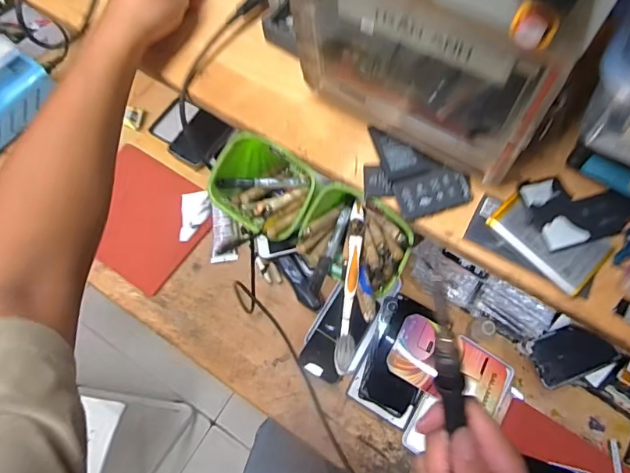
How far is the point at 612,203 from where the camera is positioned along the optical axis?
372 millimetres

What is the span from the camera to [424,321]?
71.4 cm

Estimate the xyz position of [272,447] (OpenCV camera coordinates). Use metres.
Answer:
(-0.068, 0.361, 0.860)

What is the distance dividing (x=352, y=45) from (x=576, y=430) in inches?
24.75

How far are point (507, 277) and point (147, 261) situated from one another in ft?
2.462

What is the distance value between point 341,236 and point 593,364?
0.446 meters

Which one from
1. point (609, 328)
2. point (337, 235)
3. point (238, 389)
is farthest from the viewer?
point (238, 389)

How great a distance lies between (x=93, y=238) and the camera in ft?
1.340

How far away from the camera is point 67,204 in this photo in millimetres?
382

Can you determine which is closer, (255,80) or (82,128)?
(82,128)

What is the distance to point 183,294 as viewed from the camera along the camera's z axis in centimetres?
78.4

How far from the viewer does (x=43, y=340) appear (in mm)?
325

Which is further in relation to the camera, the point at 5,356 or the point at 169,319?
the point at 169,319

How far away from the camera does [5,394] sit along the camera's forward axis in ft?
0.944

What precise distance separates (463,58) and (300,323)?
1.837ft

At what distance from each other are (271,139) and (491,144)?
0.672 feet

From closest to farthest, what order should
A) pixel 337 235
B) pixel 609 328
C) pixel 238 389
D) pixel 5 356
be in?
pixel 5 356, pixel 609 328, pixel 337 235, pixel 238 389

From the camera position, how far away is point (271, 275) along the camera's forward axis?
78.2cm

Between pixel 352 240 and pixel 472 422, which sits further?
pixel 352 240

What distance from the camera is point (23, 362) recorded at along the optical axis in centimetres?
31.0

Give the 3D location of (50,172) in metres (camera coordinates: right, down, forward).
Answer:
(-0.205, -0.053, 0.378)

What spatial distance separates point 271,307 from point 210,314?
0.099m

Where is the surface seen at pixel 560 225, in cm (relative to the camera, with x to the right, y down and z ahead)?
(20.8, -0.9, 36.5)
